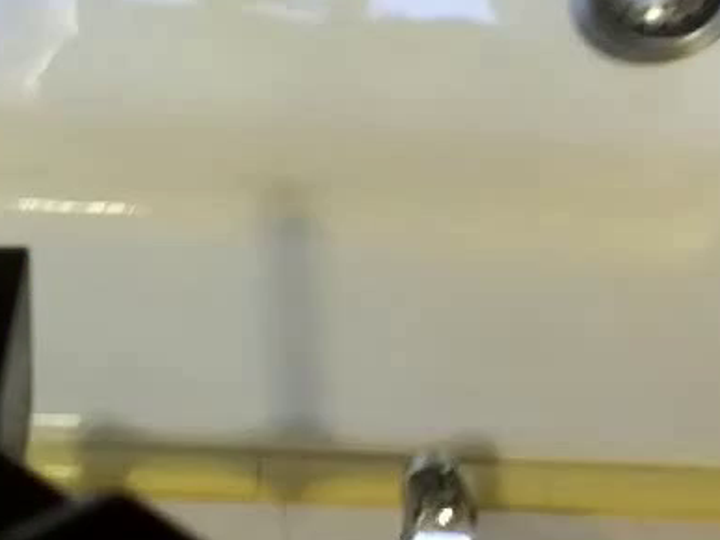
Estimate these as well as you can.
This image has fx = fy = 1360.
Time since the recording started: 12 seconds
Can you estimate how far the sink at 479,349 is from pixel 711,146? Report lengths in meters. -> 0.206
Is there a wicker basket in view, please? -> No, there isn't.
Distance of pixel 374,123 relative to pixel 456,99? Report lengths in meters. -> 0.053
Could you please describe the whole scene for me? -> The view looks closely at a glossy, pale surface that appears to be a sink basin, with a round metal fitting at the upper right and a shiny metal piece at the bottom. A yellowish band runs along the lower part, and dark shapes sit at the lower left. The picture is rather blurry, with soft shadows and bright reflections.
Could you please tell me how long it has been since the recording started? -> 12 seconds
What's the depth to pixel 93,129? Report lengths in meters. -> 0.835
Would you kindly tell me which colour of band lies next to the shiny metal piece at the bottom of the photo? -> A yellowish band
